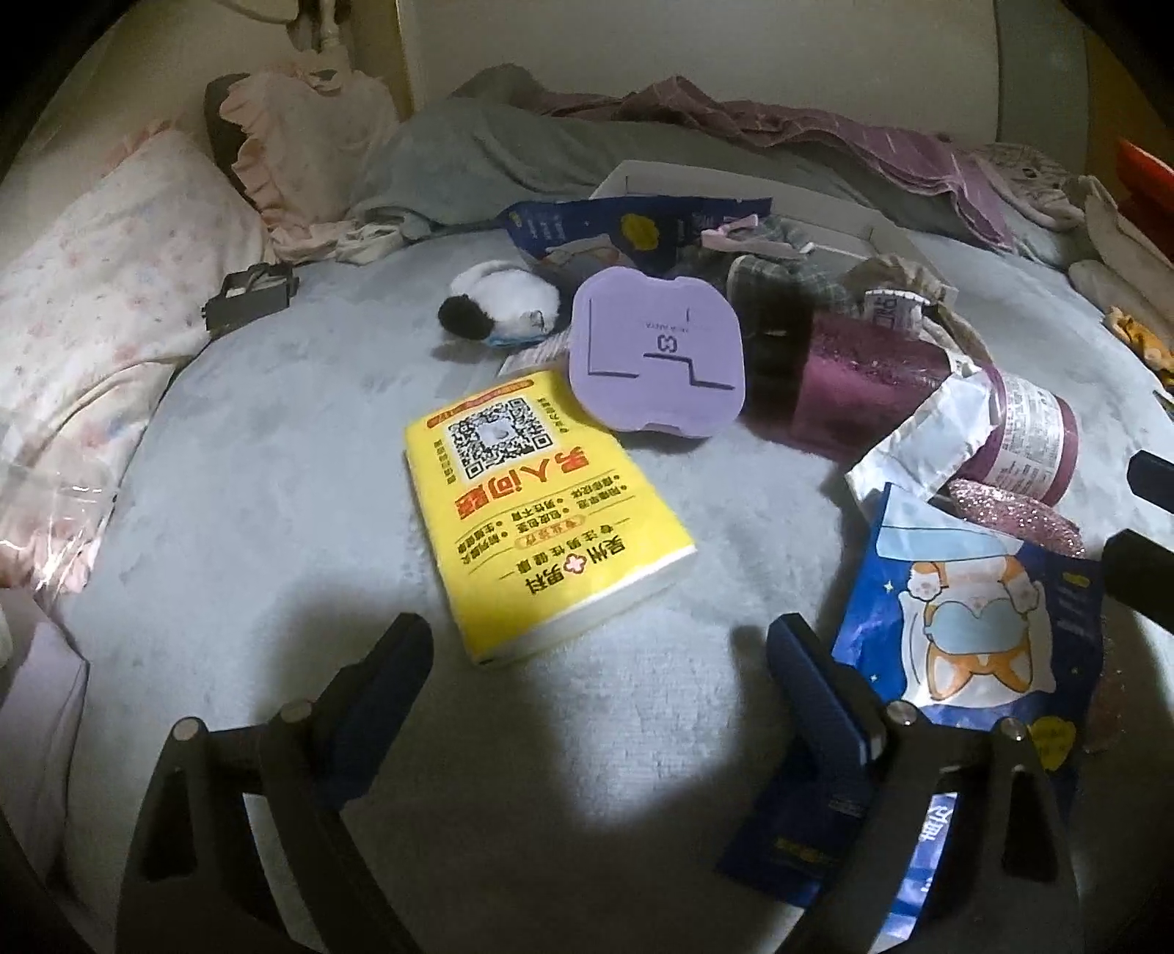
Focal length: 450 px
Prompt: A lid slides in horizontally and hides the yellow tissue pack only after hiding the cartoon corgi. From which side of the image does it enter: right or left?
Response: Right.

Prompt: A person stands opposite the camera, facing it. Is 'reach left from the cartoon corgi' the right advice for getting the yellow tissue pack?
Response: No.

